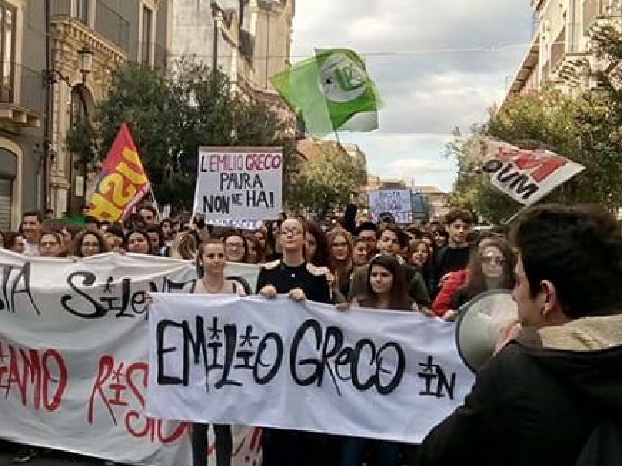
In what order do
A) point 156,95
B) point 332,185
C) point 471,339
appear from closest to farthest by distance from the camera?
point 471,339
point 156,95
point 332,185

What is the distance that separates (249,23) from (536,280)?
6541 cm

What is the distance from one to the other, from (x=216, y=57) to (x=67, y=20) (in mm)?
26180

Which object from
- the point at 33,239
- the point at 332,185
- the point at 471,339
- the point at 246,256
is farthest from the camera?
the point at 332,185

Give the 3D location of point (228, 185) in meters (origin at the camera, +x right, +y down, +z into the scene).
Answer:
(-1.05, -0.61, 11.50)

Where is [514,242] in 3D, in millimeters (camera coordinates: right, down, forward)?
(442, 20, 2055)

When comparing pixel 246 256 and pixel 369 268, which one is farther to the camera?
pixel 246 256

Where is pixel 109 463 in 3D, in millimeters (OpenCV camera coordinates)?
(-1395, 1599, 6226)

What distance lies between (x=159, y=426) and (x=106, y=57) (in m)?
23.2

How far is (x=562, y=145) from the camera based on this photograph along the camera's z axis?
22.8 meters

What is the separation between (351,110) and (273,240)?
5.18 meters

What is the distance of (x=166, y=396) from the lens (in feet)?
18.9

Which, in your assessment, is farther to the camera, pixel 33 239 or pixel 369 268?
pixel 33 239

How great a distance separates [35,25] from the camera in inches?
932

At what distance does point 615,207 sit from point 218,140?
34.5 ft

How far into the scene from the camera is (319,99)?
14.9 meters

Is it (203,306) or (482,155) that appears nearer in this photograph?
(203,306)

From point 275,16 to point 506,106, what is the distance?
145 ft

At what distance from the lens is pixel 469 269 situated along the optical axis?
6.07 metres

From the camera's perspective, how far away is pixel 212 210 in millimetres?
11625

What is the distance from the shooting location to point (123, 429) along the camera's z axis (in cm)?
627

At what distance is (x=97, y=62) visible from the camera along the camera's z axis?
89.5 ft

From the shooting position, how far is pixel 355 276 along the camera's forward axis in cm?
603
